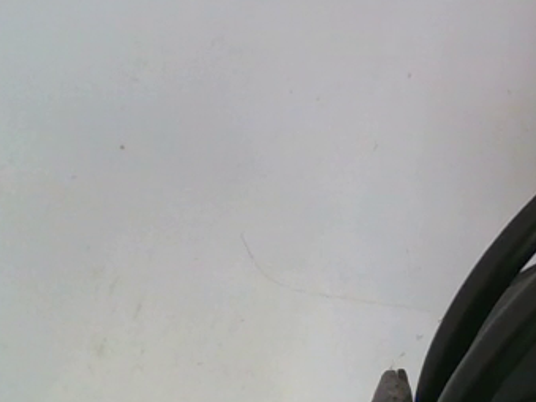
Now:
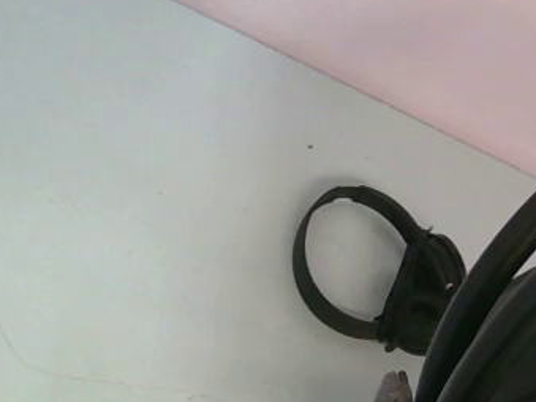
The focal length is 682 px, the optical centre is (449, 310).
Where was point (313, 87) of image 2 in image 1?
out of view
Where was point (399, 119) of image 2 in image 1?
out of view
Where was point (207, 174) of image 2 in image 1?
[463, 50]
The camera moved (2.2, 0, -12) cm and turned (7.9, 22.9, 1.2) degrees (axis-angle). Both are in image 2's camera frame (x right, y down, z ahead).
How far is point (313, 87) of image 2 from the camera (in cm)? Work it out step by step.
In image 1: out of view, so can't triangulate
Estimated depth ≈ 73.3 cm
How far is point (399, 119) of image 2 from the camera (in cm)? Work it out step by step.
In image 1: out of view, so can't triangulate
Estimated depth ≈ 79.4 cm
